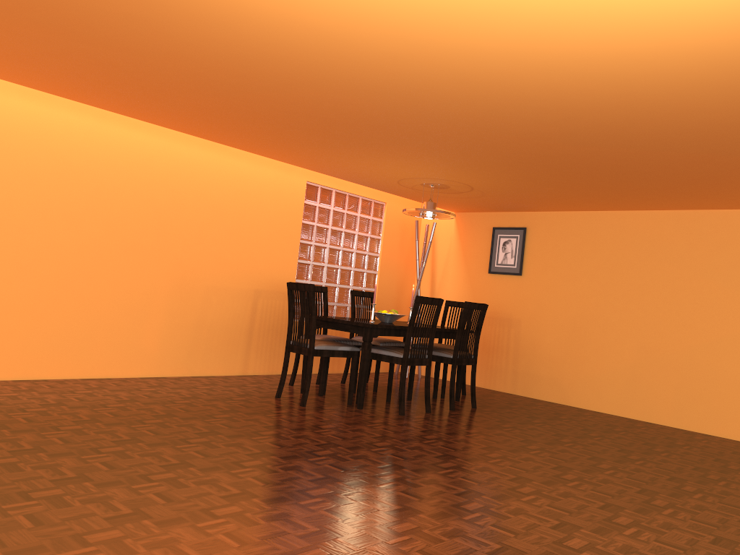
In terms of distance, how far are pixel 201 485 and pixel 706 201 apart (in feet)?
13.4

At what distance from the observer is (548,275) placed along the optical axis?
5.84 metres

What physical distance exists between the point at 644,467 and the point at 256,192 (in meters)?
3.48

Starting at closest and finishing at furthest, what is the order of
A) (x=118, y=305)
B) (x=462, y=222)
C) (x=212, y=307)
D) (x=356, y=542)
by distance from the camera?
(x=356, y=542) → (x=118, y=305) → (x=212, y=307) → (x=462, y=222)

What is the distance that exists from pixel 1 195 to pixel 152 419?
1.75 meters

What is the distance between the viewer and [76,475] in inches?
91.7

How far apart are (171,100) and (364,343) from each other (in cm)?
193

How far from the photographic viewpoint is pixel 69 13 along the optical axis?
246 centimetres

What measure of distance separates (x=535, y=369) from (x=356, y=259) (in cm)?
197

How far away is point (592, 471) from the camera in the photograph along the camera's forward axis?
128 inches

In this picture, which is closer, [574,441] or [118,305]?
[574,441]

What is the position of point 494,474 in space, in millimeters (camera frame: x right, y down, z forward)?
(581, 917, 2985)

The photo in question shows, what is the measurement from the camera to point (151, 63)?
2944 mm

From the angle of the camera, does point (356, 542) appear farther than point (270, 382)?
No

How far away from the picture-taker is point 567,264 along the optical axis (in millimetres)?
5725

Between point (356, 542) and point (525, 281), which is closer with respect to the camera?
point (356, 542)

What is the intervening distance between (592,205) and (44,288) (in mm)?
4185

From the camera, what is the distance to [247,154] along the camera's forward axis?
17.0 feet

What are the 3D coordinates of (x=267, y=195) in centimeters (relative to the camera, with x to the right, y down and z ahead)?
(-86, -69, 536)

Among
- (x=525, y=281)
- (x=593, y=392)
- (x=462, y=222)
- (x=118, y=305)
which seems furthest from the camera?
(x=462, y=222)

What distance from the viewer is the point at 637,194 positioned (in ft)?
15.3

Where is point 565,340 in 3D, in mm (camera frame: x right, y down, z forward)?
(1729, 559, 5669)

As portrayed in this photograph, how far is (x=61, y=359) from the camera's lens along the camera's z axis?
421 centimetres
